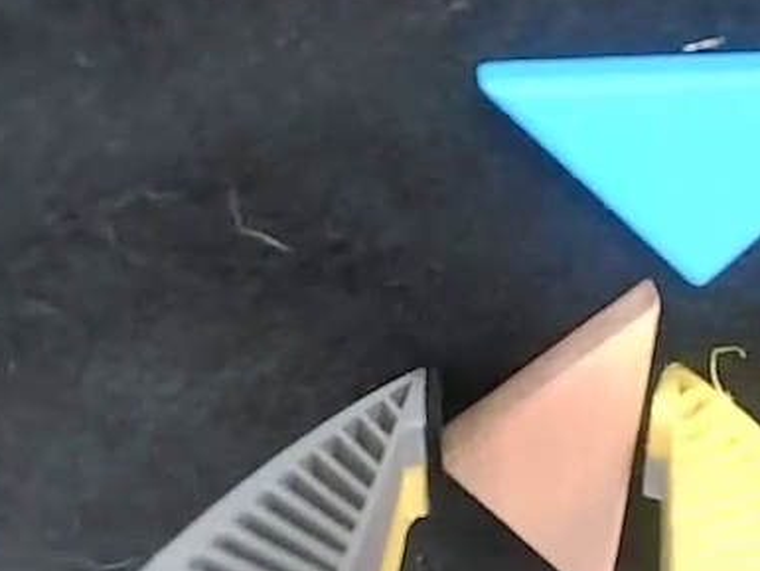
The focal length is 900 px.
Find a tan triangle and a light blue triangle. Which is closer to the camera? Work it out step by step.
Tan triangle: pixel (557, 471), depth ≈ 13.0 cm
Light blue triangle: pixel (707, 135), depth ≈ 10.9 cm
Comparison: 10.9 < 13.0
Closer to the camera: light blue triangle
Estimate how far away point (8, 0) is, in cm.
10.7
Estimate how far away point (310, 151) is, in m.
0.11
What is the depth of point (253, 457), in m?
0.14
